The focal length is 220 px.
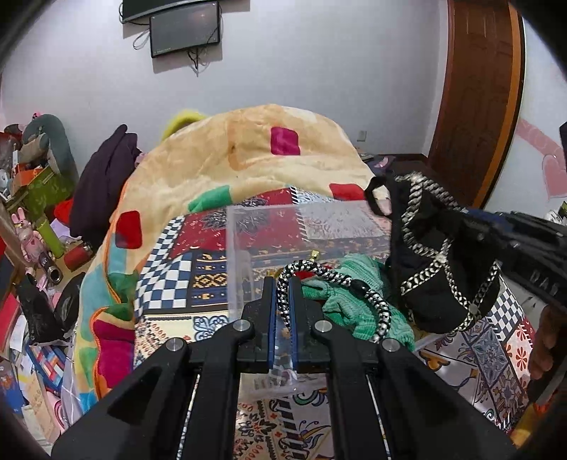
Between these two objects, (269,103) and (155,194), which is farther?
(269,103)

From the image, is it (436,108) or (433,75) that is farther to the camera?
(436,108)

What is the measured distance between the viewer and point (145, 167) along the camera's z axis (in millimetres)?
506

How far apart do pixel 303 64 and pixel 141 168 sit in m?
1.144

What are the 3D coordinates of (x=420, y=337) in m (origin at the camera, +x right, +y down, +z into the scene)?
(0.088, 0.070, 0.107)

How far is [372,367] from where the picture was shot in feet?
0.198

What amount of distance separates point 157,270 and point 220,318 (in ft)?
0.389

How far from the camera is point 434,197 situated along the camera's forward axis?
0.396ft

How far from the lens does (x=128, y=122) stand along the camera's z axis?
0.961 metres

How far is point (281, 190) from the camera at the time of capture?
390 millimetres

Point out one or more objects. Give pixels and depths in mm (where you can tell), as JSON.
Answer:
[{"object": "bunched tan blanket", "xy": [247, 148], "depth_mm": 524}, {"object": "patchwork quilt", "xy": [198, 275], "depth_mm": 230}, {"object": "wooden door", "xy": [475, 105]}, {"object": "cap", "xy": [442, 262], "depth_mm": 110}, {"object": "clear plastic bin", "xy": [238, 248]}]

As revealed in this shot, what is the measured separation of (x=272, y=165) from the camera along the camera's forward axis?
49.6 centimetres

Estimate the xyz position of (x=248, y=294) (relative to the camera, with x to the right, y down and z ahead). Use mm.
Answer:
(-34, 65, 204)

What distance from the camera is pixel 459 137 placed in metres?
1.311

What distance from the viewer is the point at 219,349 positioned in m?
0.063

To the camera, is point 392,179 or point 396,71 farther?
point 396,71

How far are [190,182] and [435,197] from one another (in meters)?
0.504

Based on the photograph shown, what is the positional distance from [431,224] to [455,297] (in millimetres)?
52
